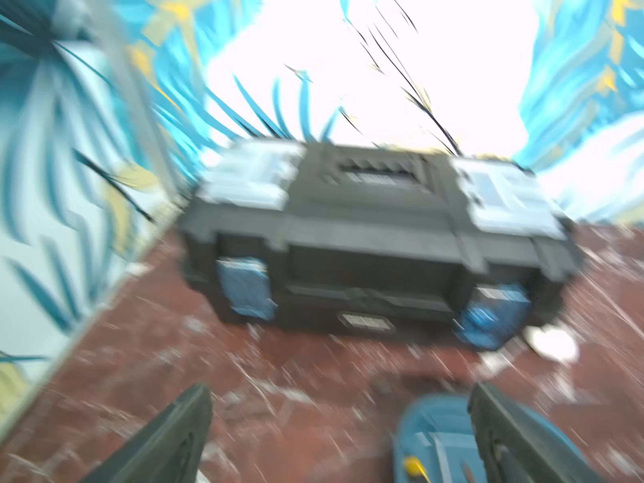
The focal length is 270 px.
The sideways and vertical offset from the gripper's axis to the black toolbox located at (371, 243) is 1.2 in right and 1.1 in down.
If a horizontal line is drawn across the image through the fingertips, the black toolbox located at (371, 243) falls above it.
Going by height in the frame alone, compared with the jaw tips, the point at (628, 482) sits lower.
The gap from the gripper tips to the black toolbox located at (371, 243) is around 6.5 in.
